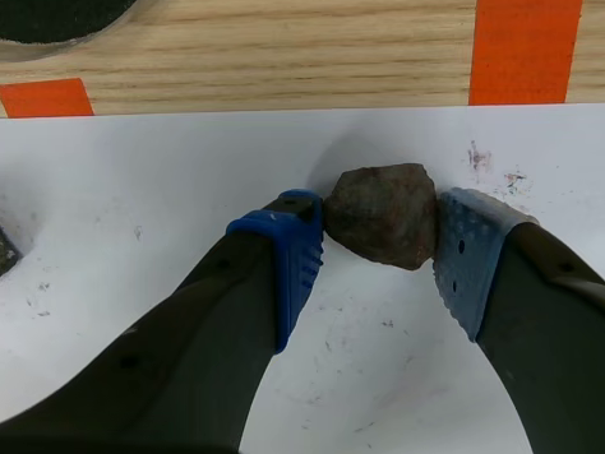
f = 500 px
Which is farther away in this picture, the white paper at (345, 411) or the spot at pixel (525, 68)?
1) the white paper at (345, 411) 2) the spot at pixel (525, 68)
1
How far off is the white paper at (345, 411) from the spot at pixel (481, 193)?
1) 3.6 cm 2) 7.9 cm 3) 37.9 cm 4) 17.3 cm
2
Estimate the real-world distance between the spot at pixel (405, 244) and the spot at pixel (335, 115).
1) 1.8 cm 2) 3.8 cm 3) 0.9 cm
2
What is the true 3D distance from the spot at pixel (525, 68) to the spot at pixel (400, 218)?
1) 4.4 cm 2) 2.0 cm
1
